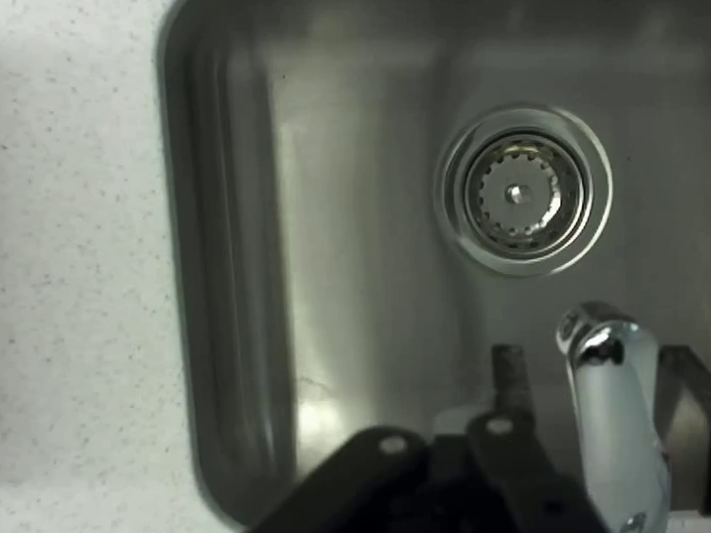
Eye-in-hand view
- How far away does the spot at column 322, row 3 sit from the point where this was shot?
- 43.8cm
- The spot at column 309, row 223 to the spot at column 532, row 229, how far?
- 15.4cm
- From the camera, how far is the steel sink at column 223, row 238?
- 46.0cm
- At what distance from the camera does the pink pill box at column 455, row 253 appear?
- can't see any pink pill box
